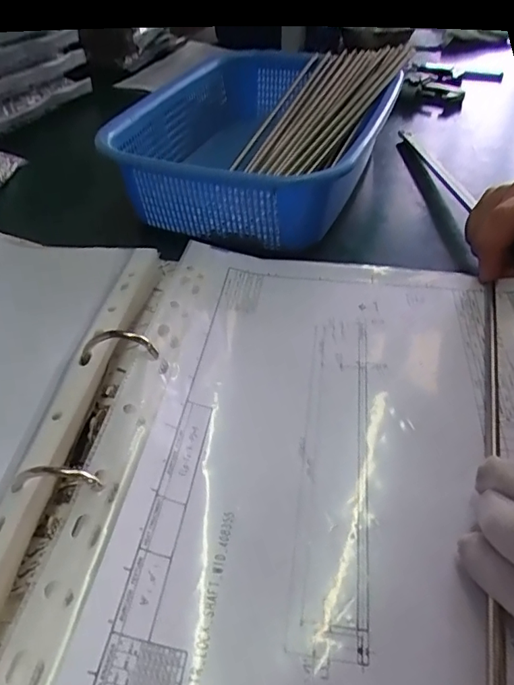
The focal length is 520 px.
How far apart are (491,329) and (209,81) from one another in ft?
1.281

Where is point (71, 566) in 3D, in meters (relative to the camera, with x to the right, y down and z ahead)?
(-0.069, 0.083, 0.192)

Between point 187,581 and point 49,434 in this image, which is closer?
point 187,581

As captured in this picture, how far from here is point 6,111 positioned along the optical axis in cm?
52.1

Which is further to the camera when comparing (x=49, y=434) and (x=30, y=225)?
(x=30, y=225)

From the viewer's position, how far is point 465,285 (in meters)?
0.330

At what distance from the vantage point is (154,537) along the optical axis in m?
0.207

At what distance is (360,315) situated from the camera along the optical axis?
31.3cm

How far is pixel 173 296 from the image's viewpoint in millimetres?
307

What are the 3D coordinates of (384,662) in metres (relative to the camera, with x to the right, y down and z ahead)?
(0.044, 0.111, 0.179)

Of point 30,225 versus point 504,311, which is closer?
point 504,311

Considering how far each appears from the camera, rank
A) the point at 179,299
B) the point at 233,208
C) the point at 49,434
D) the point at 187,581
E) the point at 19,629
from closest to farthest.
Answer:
the point at 19,629
the point at 187,581
the point at 49,434
the point at 179,299
the point at 233,208

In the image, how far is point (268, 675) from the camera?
0.178m

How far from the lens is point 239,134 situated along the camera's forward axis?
574 millimetres

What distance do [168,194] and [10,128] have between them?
0.956 feet

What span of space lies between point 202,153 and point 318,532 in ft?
1.409

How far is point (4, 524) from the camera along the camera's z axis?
0.694 feet

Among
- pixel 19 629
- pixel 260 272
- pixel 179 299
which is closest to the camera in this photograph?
pixel 19 629

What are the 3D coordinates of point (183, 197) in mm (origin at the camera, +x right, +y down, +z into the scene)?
(-55, -109, 389)

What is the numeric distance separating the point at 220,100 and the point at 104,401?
38.8cm

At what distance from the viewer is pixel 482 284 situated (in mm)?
326

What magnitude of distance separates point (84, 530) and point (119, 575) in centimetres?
2.3
